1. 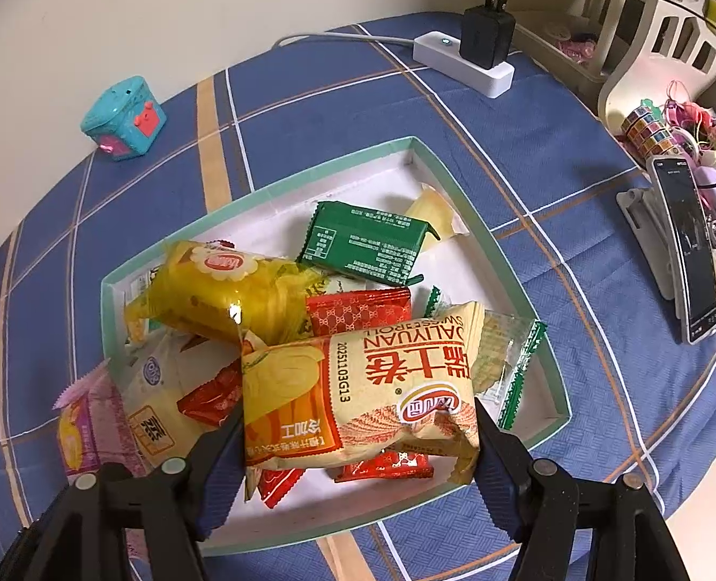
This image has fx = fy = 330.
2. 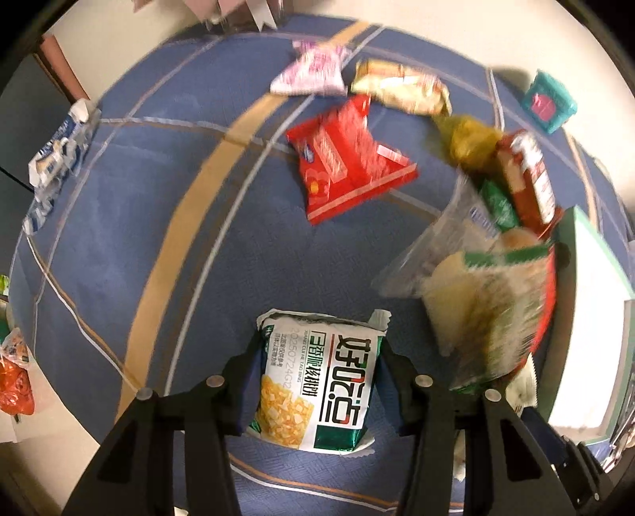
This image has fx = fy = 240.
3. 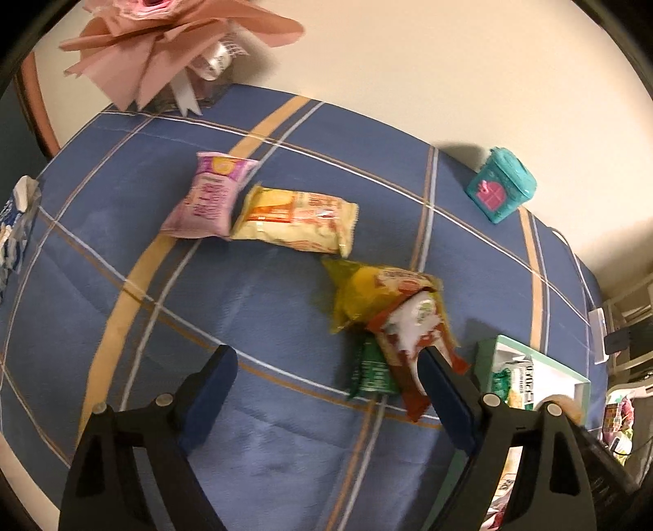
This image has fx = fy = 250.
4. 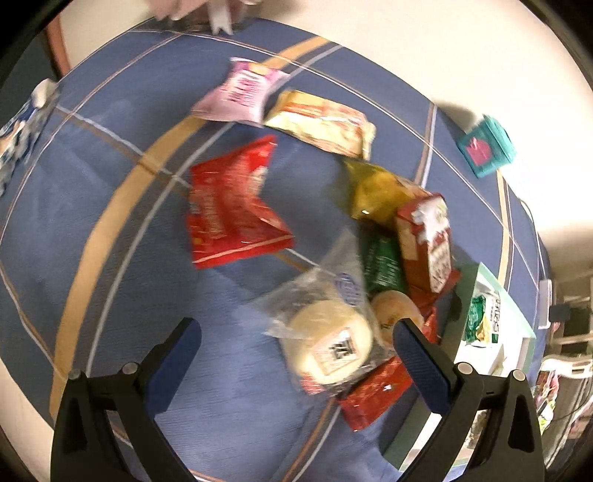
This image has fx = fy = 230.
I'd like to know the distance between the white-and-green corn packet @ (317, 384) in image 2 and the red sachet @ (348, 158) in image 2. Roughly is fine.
12 centimetres

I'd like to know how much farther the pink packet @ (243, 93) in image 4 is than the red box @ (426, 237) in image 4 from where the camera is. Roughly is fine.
3 centimetres

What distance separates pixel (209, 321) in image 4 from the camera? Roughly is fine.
15 centimetres

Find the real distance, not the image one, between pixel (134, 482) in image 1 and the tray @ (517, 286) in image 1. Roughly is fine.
21 centimetres

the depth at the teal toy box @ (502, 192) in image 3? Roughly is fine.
26 centimetres

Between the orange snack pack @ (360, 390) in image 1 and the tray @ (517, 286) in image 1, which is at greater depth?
the tray

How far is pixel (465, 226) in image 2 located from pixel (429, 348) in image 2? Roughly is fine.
8 centimetres

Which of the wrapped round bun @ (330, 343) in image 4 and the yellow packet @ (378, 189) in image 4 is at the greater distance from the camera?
the yellow packet

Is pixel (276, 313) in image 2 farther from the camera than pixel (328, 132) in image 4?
no

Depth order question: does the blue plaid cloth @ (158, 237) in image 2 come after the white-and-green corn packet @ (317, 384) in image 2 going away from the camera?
yes

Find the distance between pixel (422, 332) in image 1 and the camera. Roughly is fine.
10 centimetres

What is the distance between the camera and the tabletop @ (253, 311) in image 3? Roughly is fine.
19 centimetres

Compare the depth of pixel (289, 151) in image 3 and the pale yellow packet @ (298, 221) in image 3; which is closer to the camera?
the pale yellow packet @ (298, 221) in image 3

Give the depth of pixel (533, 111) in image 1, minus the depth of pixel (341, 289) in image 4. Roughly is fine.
16 centimetres

